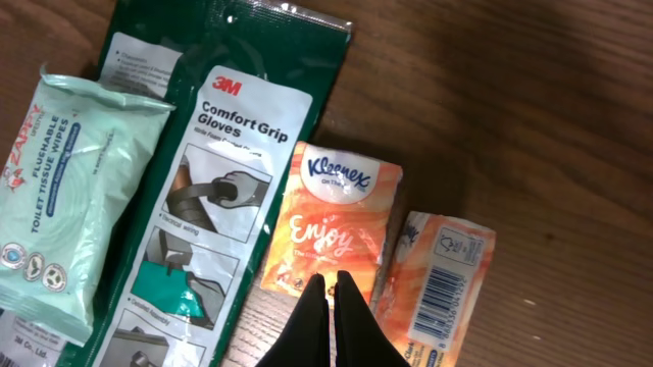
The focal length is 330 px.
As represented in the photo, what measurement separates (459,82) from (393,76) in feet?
0.118

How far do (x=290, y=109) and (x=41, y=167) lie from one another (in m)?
0.128

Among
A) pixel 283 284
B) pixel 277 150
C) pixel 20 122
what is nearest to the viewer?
pixel 283 284

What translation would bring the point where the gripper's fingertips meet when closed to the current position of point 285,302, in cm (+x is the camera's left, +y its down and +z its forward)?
(2.1, 3.1, 8.6)

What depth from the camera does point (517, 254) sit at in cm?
17.0

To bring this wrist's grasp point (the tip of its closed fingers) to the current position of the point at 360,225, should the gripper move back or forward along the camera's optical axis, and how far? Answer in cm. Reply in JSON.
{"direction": "forward", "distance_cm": 5.6}

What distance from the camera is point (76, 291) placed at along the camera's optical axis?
16.2cm

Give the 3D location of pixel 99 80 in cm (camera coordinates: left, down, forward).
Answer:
(13.4, -6.1, 19.6)

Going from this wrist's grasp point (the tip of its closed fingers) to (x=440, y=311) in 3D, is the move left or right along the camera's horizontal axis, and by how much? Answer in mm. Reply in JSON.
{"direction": "right", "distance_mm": 43}

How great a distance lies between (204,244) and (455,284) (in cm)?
12.0

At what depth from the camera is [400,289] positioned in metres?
0.134

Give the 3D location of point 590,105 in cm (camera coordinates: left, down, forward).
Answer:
(-14.0, -4.0, 17.2)

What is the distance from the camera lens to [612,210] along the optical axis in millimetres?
167

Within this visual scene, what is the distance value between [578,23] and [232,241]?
0.218m

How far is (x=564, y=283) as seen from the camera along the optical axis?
0.547ft

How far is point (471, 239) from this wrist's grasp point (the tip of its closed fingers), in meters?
0.063

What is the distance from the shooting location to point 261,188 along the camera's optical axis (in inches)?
6.82

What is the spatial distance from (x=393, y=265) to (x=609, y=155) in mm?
128

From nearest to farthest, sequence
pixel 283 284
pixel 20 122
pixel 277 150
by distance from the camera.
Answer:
pixel 283 284 < pixel 277 150 < pixel 20 122

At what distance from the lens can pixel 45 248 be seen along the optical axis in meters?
0.165

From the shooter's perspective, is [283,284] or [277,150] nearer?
[283,284]

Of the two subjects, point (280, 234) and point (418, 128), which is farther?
point (418, 128)

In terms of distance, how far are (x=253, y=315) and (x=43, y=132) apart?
14.3 centimetres

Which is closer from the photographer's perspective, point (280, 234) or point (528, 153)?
point (280, 234)

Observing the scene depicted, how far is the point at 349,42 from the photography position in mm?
184

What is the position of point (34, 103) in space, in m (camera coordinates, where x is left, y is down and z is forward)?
(0.151, -0.041, 0.171)

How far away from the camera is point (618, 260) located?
0.165m
